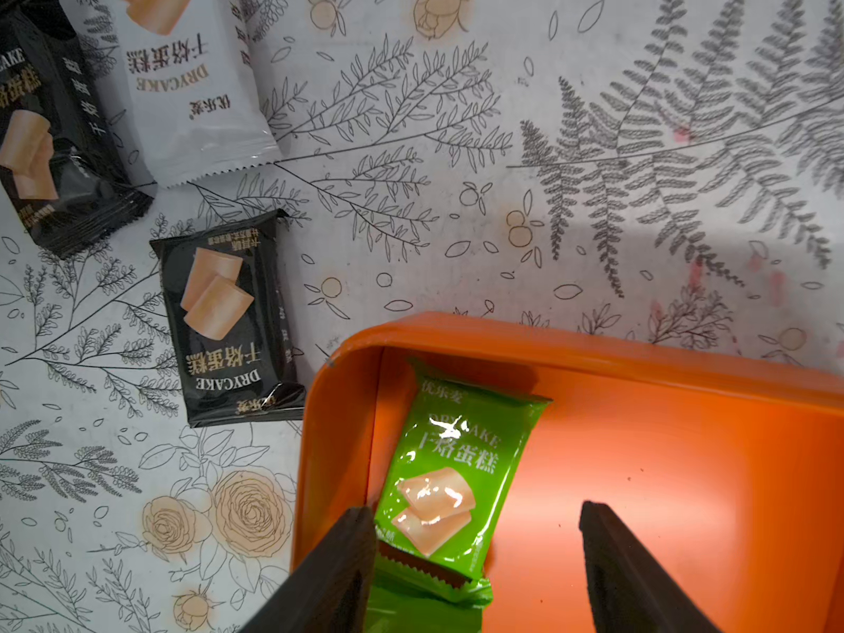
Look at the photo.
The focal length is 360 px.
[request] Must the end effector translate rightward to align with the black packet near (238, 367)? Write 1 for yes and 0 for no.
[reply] 0
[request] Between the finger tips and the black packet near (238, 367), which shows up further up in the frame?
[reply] the black packet near (238, 367)
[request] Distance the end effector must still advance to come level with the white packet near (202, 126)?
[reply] approximately 8.5 cm
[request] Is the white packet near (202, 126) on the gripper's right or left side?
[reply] left
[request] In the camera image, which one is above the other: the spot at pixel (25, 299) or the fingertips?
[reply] the spot at pixel (25, 299)
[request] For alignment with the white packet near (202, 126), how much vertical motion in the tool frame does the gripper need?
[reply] up by 8.8 cm
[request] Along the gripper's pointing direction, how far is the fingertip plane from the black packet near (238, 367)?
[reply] approximately 5.3 cm
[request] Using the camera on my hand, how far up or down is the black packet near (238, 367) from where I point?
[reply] up by 1.0 cm
